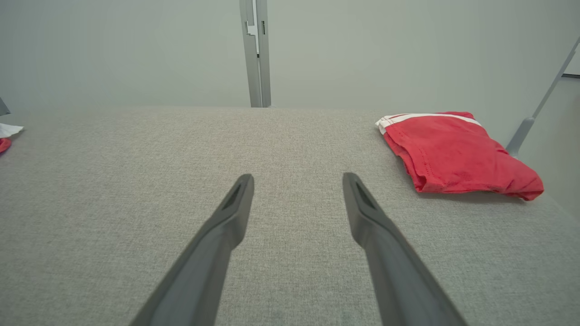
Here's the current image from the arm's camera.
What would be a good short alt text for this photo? Gripper facing a folded cloth
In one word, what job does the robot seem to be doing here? Folding
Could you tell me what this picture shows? A two-fingered gripper reaches over a grey fabric-like surface with a bundle of red and white cloth on the right and a pale wall or panel behind.
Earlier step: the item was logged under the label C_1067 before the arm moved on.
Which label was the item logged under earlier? C_1067
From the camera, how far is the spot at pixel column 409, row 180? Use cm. Its depth is about 26.7 cm.
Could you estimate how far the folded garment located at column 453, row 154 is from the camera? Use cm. Approximately 25.2 cm.
